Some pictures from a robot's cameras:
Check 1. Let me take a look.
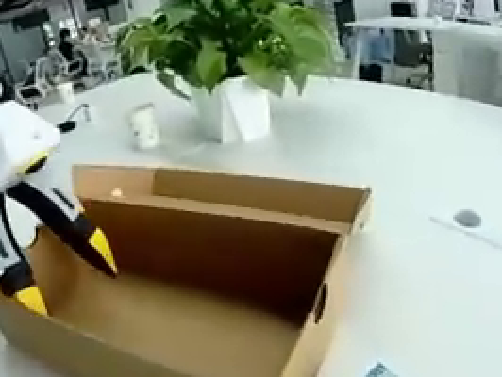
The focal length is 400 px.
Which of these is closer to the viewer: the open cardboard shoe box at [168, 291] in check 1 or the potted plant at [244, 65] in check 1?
The open cardboard shoe box

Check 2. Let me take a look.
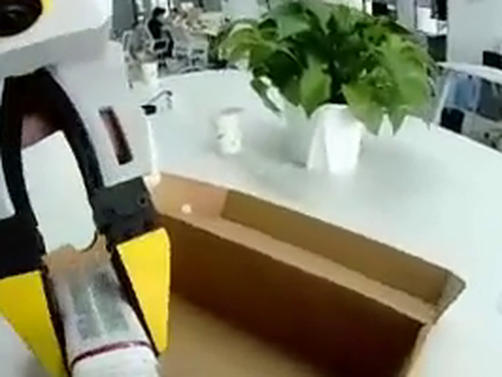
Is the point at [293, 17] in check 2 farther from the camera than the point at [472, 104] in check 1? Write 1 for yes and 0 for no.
0

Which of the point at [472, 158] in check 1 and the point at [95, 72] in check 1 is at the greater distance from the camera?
The point at [95, 72] in check 1

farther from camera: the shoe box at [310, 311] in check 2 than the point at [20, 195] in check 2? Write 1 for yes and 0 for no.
1

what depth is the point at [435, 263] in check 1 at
390 millimetres

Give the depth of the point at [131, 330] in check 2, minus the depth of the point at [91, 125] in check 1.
-944 millimetres

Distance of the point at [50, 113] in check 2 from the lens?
168 millimetres

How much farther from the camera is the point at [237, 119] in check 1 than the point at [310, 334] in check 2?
413 millimetres

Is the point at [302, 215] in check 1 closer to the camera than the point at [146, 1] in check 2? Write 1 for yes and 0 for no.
1

